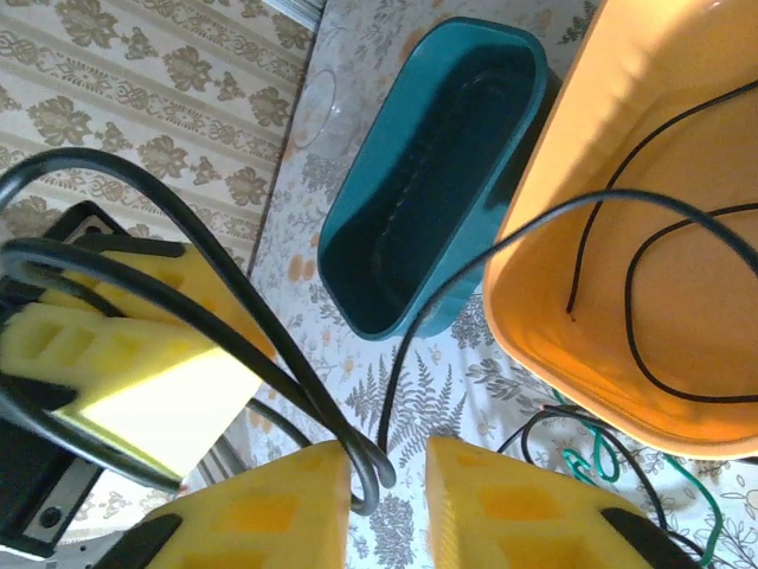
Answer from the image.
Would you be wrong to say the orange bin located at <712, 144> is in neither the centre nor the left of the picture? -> no
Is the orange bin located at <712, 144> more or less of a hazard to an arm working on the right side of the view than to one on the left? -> more
